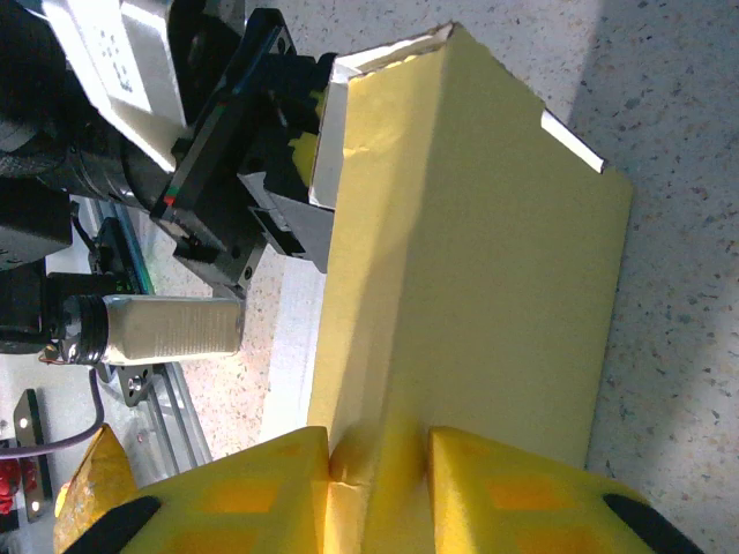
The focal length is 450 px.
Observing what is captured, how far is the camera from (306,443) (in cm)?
8.1

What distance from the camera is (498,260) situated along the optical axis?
0.350 feet

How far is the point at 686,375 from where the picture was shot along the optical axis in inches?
6.35

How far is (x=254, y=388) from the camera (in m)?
0.321

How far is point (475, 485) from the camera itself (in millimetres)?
66

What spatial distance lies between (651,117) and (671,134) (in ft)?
0.034

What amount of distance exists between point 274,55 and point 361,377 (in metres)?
0.125

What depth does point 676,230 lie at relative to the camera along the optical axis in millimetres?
166

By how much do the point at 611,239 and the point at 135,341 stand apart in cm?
26.1

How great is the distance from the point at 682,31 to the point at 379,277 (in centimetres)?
16.8

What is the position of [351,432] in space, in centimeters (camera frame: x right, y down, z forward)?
(-0.4, 2.8, 8.5)

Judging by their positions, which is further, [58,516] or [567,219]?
[58,516]

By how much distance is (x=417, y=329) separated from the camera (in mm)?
88

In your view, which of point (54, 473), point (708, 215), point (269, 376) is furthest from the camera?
point (54, 473)

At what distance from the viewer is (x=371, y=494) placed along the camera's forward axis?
3.23 inches

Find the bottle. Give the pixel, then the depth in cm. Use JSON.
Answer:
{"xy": [162, 327], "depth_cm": 28.7}

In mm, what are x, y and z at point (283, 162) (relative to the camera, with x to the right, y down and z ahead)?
(-28, -38, 144)

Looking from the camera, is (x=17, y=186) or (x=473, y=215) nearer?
(x=473, y=215)
